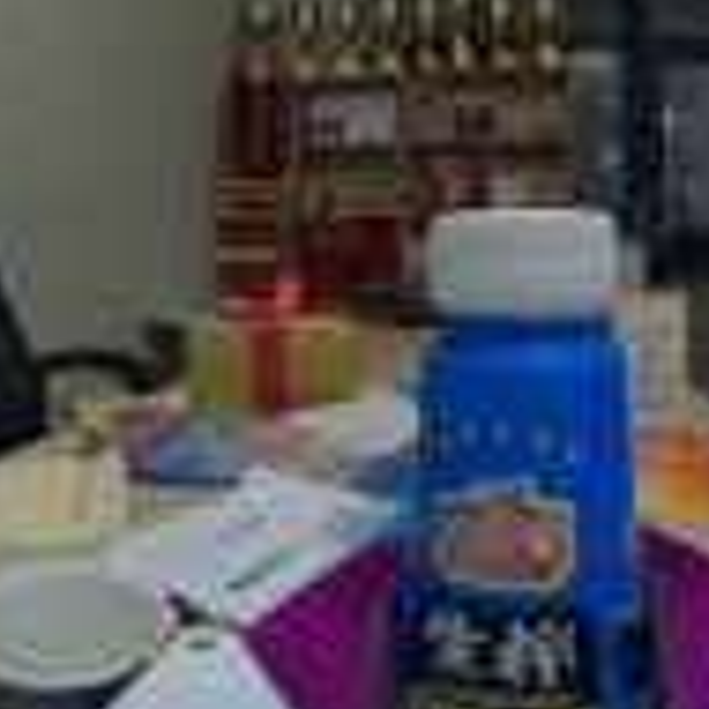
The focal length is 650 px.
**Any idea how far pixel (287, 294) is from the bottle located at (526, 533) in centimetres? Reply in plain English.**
Looks like 80.0 centimetres.

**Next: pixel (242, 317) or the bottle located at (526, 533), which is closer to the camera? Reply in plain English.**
The bottle located at (526, 533) is the nearer one.

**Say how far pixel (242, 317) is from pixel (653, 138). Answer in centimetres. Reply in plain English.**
Roughly 292.2 centimetres in a straight line.

